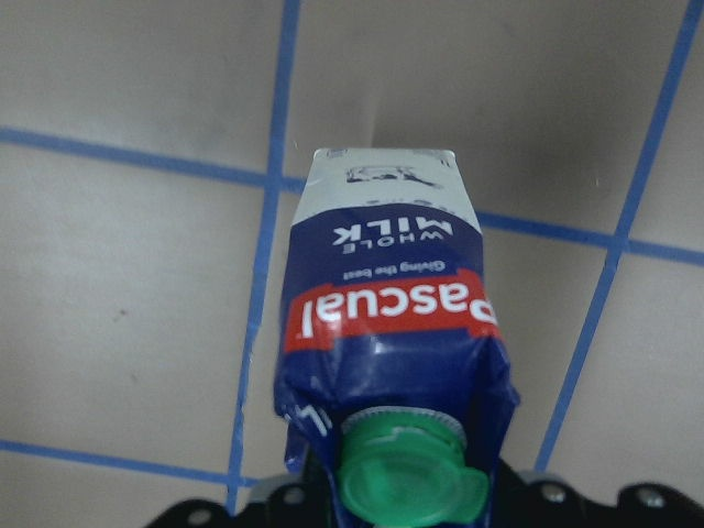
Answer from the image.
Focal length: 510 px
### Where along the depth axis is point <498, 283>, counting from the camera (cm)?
about 36 cm

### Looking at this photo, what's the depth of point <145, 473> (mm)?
about 408 mm

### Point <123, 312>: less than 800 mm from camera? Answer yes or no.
yes

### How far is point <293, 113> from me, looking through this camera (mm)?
about 324 mm

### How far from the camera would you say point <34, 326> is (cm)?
about 37 cm

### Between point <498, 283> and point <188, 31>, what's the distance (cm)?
about 26 cm

